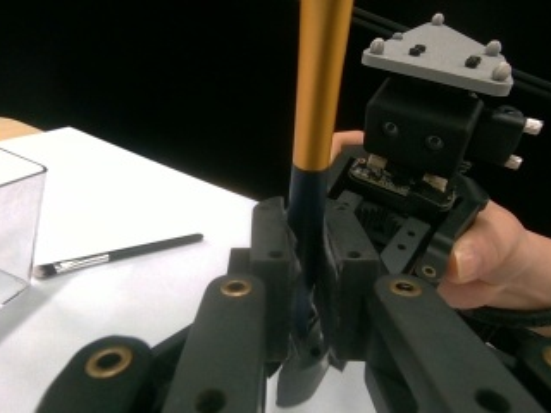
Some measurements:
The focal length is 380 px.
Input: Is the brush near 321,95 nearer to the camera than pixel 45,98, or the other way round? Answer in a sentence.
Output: It's the brush near 321,95.
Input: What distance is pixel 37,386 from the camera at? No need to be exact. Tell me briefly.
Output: Depth: 7 inches.
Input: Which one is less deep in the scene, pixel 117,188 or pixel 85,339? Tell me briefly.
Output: Pixel 85,339, it seems.
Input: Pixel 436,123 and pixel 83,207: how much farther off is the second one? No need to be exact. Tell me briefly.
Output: By about 8 inches.
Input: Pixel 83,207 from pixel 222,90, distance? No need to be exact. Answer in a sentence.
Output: They're about 22 inches apart.
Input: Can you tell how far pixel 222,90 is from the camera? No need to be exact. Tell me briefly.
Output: Around 33 inches.
